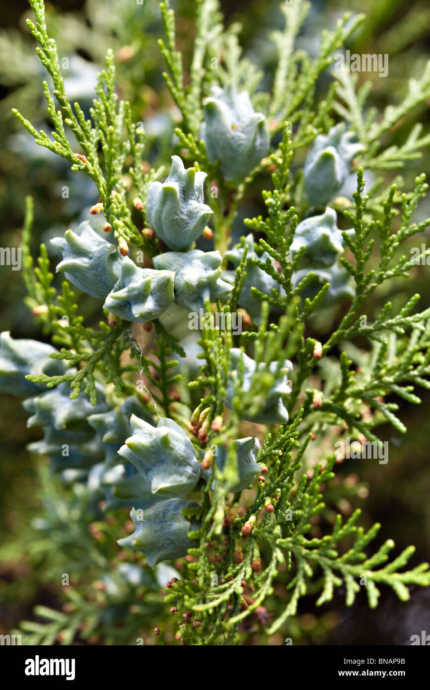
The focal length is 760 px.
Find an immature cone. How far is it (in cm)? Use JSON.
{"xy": [234, 132], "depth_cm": 15.9}
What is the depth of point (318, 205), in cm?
16.7
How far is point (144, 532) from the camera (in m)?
0.140
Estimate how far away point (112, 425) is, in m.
0.156
